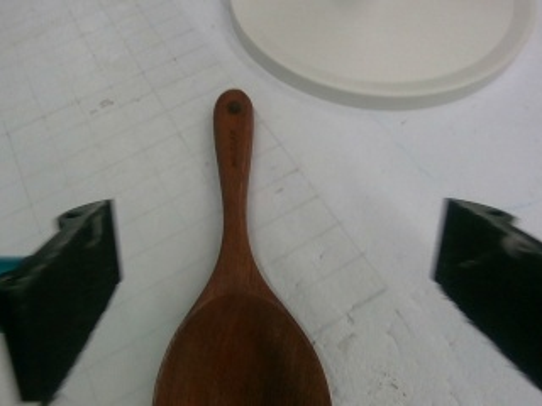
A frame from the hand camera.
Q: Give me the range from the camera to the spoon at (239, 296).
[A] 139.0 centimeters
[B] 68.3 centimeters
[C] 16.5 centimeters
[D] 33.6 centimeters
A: [C] 16.5 centimeters
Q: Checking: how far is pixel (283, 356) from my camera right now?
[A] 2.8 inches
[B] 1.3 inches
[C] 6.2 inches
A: [C] 6.2 inches
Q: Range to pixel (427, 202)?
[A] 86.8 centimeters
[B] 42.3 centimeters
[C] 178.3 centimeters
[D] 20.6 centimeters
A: [D] 20.6 centimeters
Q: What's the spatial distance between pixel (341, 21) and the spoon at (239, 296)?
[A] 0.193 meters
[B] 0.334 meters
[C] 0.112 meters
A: [A] 0.193 meters
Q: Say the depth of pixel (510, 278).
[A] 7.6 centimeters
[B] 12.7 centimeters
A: [A] 7.6 centimeters
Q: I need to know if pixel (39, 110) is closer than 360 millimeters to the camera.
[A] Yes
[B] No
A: [A] Yes
